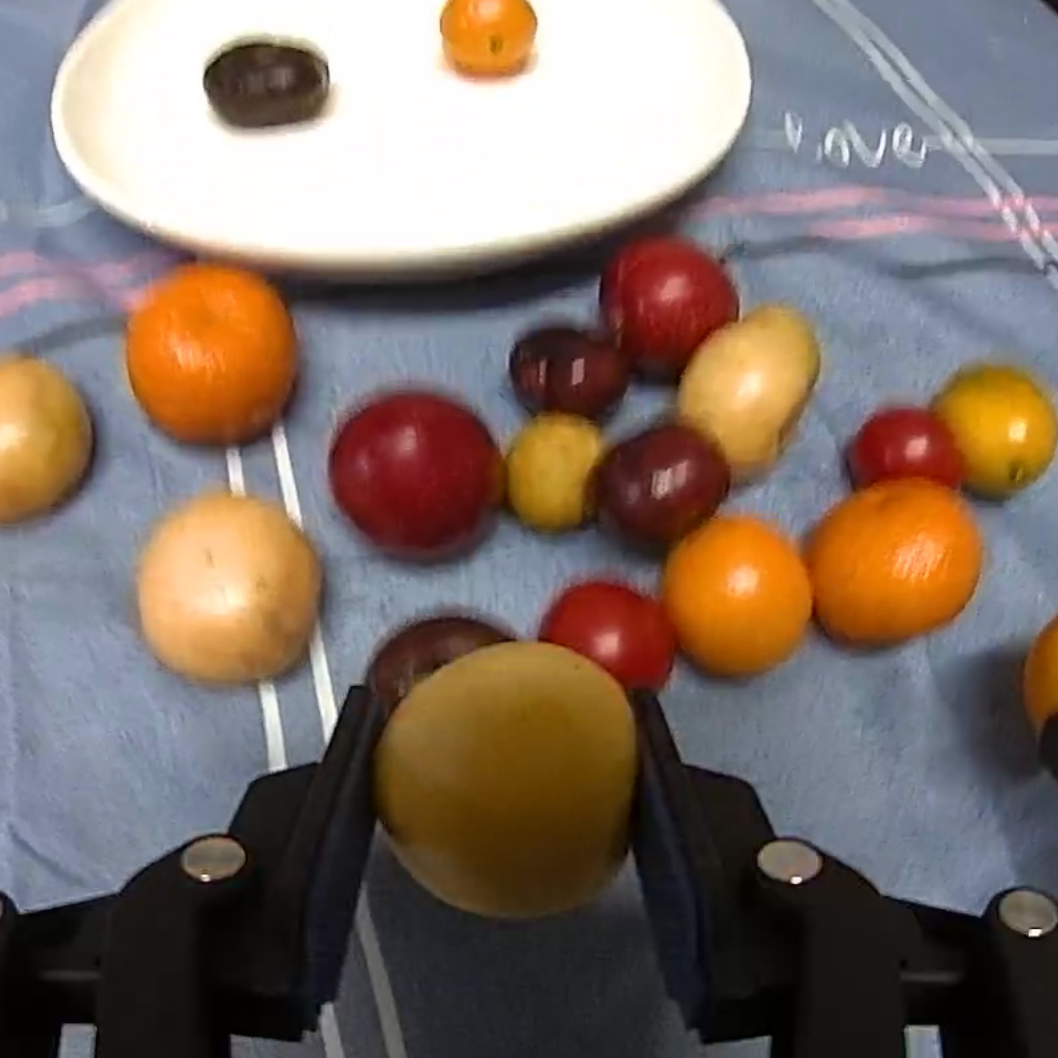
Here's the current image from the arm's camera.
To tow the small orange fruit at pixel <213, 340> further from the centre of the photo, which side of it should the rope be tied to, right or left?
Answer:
Left.
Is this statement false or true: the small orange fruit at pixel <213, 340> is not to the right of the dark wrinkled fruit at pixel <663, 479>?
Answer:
True.
